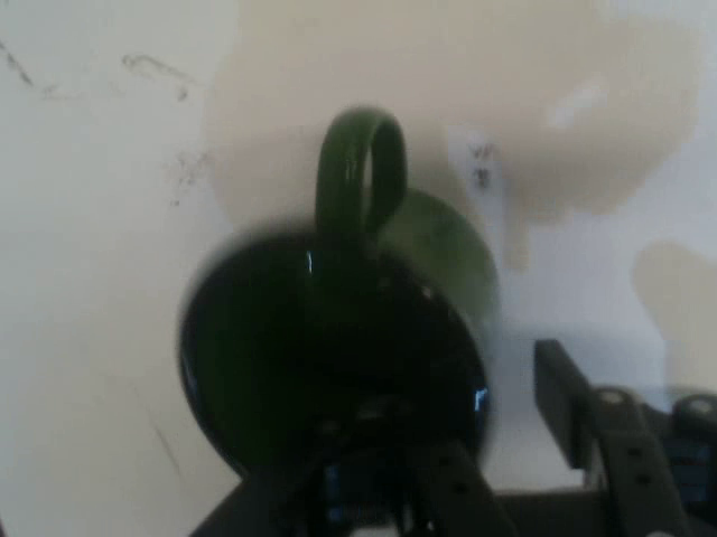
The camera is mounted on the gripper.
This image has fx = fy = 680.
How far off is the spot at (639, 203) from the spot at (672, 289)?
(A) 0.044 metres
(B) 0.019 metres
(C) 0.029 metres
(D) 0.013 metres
(C) 0.029 metres
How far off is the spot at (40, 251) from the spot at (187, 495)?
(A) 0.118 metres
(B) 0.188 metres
(A) 0.118 metres
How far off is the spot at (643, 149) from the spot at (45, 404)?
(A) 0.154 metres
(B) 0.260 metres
(B) 0.260 metres
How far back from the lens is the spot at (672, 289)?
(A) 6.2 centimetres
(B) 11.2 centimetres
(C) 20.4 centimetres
(C) 20.4 centimetres
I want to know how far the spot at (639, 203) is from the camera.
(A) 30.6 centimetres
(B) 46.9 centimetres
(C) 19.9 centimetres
(C) 19.9 centimetres
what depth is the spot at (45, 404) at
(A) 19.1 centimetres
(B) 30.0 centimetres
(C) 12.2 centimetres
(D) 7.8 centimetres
(B) 30.0 centimetres
